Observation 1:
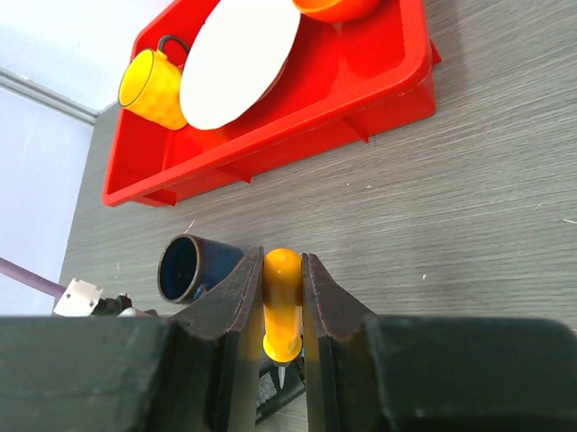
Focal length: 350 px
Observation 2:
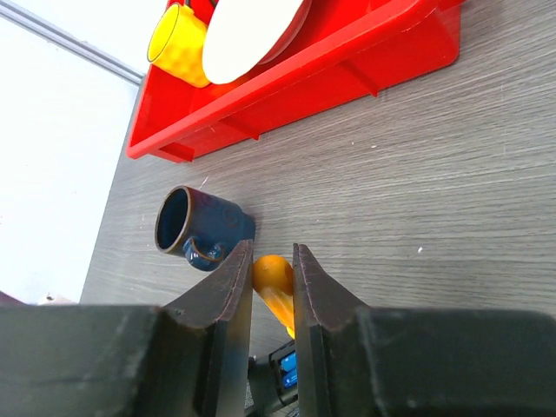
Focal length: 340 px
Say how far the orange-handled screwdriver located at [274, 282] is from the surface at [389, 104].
Roughly 19.2 cm

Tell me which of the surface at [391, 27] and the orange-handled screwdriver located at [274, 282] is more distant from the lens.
The surface at [391, 27]

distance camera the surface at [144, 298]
Roughly 48.5 cm

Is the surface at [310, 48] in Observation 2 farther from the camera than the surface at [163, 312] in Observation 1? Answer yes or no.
No

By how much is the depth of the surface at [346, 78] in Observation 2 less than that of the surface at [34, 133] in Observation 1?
51.5 cm

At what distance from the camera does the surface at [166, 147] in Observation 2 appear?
Roughly 43.3 cm

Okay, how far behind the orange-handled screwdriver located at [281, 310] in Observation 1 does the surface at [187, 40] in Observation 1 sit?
Roughly 39.2 cm

